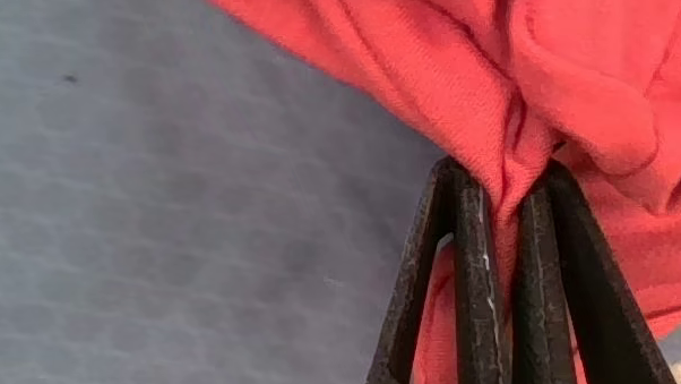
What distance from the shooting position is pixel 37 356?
0.151m

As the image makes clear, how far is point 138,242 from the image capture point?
14.9 centimetres

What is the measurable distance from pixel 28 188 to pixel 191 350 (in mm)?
43

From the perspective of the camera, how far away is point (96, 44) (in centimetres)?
14.3

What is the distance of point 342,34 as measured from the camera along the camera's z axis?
4.66 inches

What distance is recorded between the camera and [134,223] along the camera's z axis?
0.149m

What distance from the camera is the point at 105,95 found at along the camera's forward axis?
0.144 metres

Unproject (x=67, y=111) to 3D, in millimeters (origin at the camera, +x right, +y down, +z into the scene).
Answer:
(-50, -15, 144)

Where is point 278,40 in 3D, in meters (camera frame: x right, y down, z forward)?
(-0.010, -0.025, 0.128)

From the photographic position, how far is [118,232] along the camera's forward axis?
0.487 feet

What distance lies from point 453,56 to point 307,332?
0.067 meters

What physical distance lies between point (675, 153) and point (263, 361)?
0.294ft

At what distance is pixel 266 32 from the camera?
0.417ft

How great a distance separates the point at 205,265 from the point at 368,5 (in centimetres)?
6.3

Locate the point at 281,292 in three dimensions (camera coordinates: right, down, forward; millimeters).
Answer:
(-12, 20, 152)

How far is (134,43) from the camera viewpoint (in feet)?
0.469

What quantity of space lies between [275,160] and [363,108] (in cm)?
2.0
